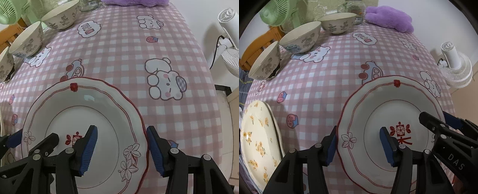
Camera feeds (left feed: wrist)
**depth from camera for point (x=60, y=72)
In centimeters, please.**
~19.9 centimeters.

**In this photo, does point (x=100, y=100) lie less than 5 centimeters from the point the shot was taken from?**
No.

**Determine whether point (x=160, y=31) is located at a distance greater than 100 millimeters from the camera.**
Yes.

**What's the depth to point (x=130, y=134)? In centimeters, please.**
~10.1 centimeters.

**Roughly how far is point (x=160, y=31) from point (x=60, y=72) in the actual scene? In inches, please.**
~9.0 inches.

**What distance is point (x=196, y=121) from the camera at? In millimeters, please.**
~130 millimeters.

